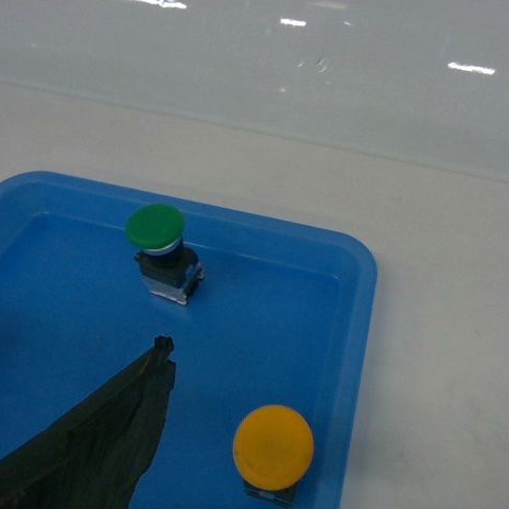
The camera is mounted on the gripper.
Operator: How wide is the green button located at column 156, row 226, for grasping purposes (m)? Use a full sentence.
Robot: The green button located at column 156, row 226 measures 0.037 m across.
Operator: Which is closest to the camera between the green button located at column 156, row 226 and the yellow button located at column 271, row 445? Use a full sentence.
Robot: Of the yellow button located at column 271, row 445 and the green button located at column 156, row 226, the one nearer the lens is the yellow button.
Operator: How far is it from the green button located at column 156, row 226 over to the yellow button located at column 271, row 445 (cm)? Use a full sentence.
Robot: The green button located at column 156, row 226 and the yellow button located at column 271, row 445 are 15.6 cm apart.
